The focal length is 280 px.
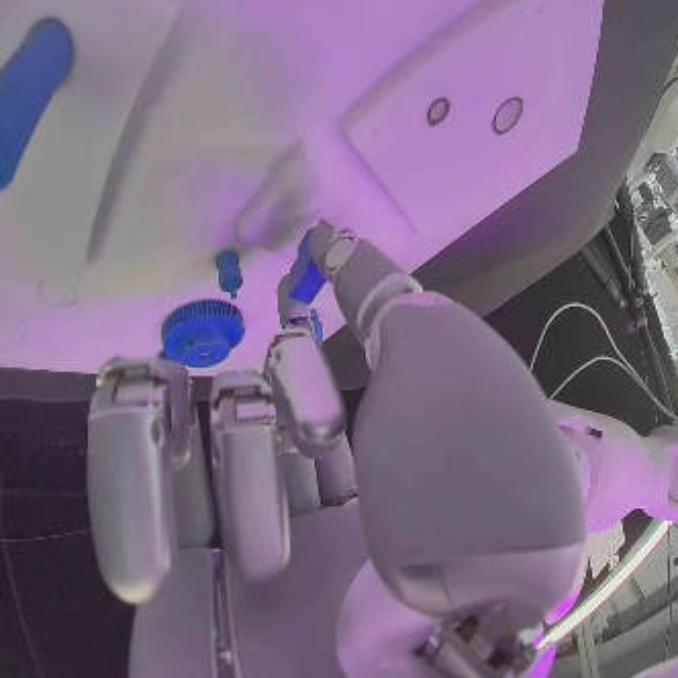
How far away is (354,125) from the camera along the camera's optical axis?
107 mm

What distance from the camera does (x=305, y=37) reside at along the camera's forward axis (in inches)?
2.98

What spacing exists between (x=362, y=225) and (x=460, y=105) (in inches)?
3.20

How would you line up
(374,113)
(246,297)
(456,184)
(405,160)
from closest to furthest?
1. (374,113)
2. (405,160)
3. (456,184)
4. (246,297)

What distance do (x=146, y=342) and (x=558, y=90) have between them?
31.5 centimetres

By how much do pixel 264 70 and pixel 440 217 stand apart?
0.15 m

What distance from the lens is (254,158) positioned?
0.361ft

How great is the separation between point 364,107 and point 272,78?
41mm

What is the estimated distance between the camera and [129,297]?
0.461 ft

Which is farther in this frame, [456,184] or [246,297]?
[246,297]

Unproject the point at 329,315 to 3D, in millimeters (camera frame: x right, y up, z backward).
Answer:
(-9, 18, -269)

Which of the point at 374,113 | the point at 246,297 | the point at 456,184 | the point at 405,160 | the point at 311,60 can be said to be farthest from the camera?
the point at 246,297

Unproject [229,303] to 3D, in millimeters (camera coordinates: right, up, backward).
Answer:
(-79, 21, -190)

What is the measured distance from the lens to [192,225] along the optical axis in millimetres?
125

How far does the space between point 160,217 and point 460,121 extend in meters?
0.15

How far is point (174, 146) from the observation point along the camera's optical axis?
0.09 metres

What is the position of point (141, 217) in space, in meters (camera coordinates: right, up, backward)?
(-0.093, 0.045, -0.107)

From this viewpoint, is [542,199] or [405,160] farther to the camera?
[542,199]

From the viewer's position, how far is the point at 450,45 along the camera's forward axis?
8.3 cm

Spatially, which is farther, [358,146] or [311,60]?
[358,146]

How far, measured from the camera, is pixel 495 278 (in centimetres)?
37.8

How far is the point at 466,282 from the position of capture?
0.34 m

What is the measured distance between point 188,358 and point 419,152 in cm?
18.4
